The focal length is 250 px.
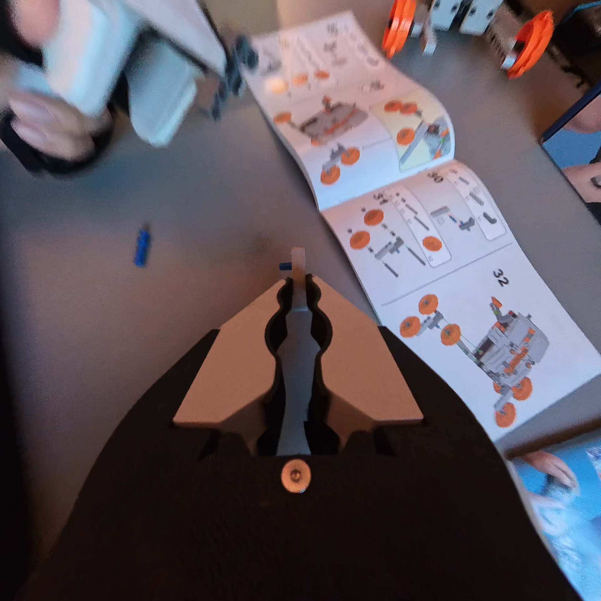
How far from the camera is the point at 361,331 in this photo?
9.4cm

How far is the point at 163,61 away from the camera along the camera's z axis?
12.5cm

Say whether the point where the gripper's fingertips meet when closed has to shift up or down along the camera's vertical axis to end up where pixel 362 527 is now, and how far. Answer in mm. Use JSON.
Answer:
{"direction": "down", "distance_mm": 52}

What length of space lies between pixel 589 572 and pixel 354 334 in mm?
195

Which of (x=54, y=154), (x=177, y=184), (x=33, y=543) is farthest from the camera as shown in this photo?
(x=177, y=184)

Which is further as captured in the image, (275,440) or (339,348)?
(275,440)

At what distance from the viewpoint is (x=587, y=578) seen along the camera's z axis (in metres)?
0.134

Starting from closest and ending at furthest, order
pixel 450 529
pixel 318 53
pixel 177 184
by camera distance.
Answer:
1. pixel 450 529
2. pixel 177 184
3. pixel 318 53

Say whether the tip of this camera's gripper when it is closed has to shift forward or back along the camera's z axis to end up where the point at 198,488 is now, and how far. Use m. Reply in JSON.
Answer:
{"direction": "back", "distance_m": 0.105}

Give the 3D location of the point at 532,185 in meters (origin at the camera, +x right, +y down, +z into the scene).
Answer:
(0.190, -0.094, 0.206)

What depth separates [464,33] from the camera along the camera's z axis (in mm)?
248

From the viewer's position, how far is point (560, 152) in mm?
205

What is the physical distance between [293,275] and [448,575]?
0.418ft

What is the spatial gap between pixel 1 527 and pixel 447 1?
47.0 centimetres

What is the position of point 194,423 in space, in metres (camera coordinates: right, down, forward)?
(-0.027, 0.031, 0.064)

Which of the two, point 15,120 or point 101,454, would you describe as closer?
point 101,454

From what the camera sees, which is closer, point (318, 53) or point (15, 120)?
point (15, 120)

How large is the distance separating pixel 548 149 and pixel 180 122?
30.6cm

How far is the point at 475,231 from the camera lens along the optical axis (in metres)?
0.186

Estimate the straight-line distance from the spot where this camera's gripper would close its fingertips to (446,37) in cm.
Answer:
29.5

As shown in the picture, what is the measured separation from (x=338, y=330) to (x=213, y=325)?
0.331 feet

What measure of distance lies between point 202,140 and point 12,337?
18.6 centimetres

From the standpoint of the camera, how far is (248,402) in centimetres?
6.8

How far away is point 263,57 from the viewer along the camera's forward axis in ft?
0.734

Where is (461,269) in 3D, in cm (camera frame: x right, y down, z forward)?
(11.5, -2.3, 18.1)

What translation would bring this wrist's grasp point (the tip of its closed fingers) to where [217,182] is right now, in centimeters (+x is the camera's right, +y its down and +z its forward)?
(-6.2, -7.6, 3.9)

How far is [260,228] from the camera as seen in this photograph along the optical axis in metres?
0.184
